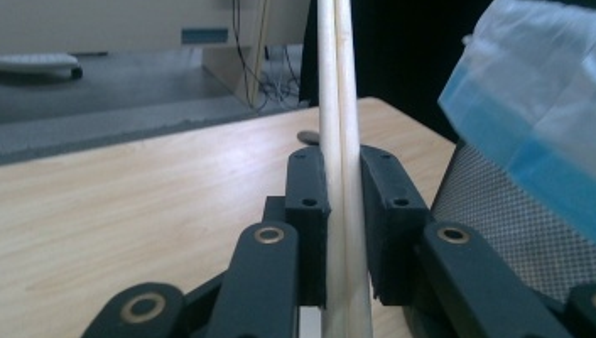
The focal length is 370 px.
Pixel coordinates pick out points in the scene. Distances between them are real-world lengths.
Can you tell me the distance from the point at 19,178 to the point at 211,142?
0.228 metres

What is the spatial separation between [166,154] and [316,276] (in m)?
0.447

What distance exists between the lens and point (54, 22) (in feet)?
4.037

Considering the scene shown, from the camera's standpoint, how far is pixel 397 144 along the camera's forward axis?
0.639 meters

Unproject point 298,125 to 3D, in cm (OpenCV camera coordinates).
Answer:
(0.0, -7.4, 62.6)

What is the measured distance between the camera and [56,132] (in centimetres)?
144.7

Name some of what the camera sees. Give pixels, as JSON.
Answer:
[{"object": "chopsticks", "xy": [338, 107]}]

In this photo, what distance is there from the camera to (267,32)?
172.4 cm

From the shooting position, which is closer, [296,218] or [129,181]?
[296,218]

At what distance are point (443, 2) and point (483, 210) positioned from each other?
130.1 centimetres

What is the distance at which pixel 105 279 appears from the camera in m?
0.328

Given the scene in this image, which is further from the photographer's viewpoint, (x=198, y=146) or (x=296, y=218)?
(x=198, y=146)

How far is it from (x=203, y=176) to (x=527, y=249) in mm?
356

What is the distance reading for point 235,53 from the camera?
72.95 inches

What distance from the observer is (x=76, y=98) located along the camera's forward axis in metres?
1.673

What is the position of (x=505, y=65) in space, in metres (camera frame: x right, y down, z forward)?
(0.111, -0.055, 0.191)

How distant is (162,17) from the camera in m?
1.415

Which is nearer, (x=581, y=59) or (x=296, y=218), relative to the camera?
(x=296, y=218)
